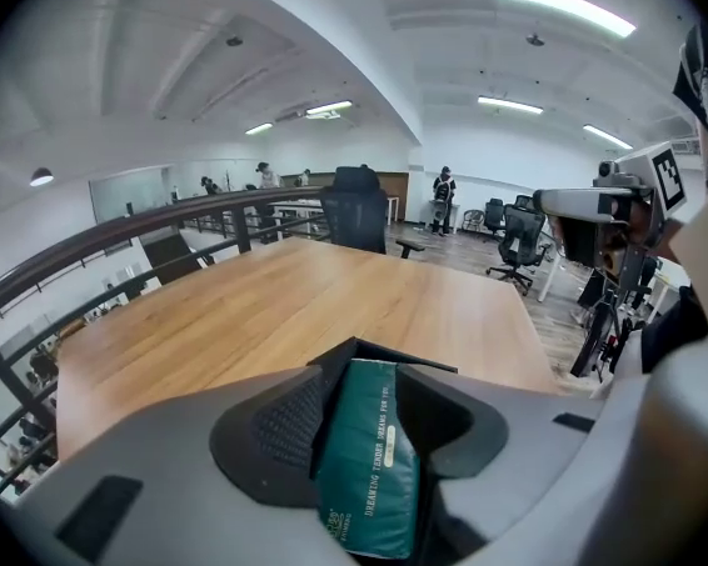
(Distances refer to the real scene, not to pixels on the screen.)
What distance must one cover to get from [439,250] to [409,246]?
91.74 inches

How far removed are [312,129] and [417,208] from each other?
3.885m

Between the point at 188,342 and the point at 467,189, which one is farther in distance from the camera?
the point at 467,189

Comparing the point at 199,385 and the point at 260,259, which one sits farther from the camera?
the point at 260,259

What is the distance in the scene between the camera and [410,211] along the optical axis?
4719 millimetres

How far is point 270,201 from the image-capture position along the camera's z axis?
992mm

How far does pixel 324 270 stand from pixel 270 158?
6.753 metres

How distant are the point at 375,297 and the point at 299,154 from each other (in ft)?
20.604

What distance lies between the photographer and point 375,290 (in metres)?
0.501

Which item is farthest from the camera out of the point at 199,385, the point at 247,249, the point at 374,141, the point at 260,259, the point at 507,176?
the point at 374,141

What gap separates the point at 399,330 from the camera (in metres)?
0.368

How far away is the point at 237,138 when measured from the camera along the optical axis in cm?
446.4

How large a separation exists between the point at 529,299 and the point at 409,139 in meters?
3.786

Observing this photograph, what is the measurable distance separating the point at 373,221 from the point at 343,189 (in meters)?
0.312

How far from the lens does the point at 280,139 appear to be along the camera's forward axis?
16.137 feet

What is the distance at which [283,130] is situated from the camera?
4764 millimetres

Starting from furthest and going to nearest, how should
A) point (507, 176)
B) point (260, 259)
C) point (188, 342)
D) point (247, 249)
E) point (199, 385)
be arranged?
point (507, 176)
point (247, 249)
point (260, 259)
point (188, 342)
point (199, 385)

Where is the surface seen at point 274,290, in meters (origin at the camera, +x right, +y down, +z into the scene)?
(-0.210, 0.021, 0.479)

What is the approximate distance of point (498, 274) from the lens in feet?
8.121

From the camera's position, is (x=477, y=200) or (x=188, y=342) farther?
(x=477, y=200)

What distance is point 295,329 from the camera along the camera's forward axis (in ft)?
1.180

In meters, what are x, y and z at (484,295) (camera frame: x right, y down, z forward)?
(0.383, 0.039, 0.487)

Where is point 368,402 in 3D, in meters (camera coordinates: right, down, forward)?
(0.012, 0.106, 0.150)
